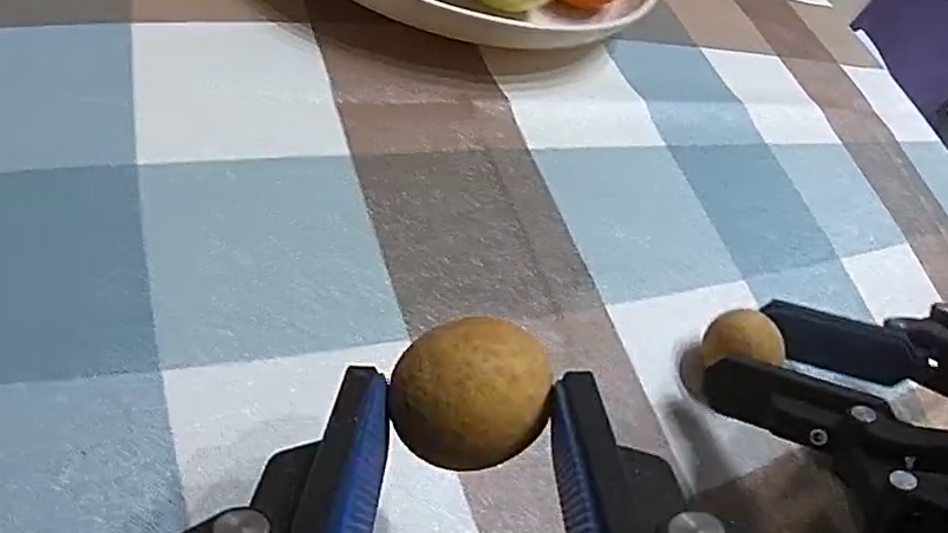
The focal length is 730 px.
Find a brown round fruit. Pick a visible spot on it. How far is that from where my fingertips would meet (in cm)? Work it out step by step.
Where the fingertips would meet: at (468, 392), depth: about 13.1 cm
Brown round fruit: at (472, 360), depth: about 11.7 cm
Forward = object depth - fingertip depth = 11.7 - 13.1 = -1.4 cm
Right of the fingertips: about 0.1 cm
Down from the fingertips: about -0.9 cm
Straight-line distance = sqrt(forward^2 + right^2 + down^2) = sqrt((-1.4)^2 + 0.1^2 + (-0.9)^2) = 1.7 cm
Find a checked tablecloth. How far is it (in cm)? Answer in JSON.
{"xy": [15, 232], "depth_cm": 16.5}
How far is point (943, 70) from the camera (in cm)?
125.2
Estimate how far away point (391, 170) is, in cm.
22.5
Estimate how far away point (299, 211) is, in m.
0.20
